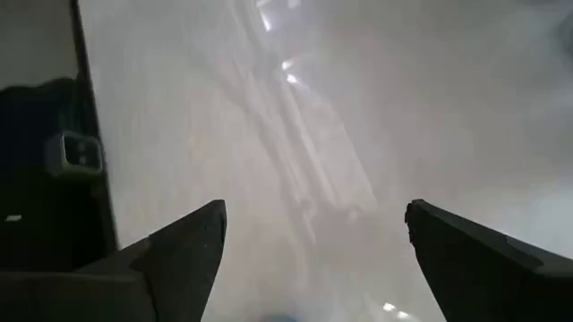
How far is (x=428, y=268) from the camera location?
9.2cm

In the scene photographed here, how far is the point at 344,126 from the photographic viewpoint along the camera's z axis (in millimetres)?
307

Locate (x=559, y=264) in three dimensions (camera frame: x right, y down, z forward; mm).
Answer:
(56, 21, 60)

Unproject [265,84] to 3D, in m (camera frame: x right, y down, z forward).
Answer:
(-0.029, -0.091, 0.343)

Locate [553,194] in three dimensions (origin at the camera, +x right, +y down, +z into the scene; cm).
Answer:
(22.5, 2.8, 24.6)

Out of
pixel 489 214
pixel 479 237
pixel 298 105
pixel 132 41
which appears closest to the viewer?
pixel 479 237

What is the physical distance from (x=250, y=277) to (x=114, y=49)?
38.0 cm

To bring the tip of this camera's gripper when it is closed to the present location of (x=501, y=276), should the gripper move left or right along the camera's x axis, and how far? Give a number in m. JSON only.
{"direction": "right", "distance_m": 0.036}

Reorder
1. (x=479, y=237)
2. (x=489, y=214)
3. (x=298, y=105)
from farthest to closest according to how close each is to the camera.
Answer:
(x=298, y=105) → (x=489, y=214) → (x=479, y=237)

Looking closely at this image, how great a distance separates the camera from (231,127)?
1.120 feet

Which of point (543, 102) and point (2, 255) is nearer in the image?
point (543, 102)

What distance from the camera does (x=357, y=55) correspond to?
32.2 centimetres

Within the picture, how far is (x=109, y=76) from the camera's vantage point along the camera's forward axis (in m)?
0.413

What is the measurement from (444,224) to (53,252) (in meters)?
0.451

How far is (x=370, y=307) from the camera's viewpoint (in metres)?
0.261

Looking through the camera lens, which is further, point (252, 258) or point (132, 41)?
point (132, 41)

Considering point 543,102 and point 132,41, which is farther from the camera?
point 132,41

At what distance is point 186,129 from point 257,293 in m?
0.207

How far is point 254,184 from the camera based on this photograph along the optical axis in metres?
0.317

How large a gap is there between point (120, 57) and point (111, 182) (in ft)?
0.607

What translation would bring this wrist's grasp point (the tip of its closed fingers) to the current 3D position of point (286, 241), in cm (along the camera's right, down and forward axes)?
(-1.4, 6.1, 18.5)

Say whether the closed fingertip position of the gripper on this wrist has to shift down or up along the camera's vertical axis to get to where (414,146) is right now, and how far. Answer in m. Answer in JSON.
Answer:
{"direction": "up", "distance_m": 0.034}

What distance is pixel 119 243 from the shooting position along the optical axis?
34.2 cm

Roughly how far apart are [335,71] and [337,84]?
0.055ft

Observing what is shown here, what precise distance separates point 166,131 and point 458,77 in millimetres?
335

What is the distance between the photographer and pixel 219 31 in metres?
0.381

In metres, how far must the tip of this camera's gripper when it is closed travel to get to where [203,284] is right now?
0.047
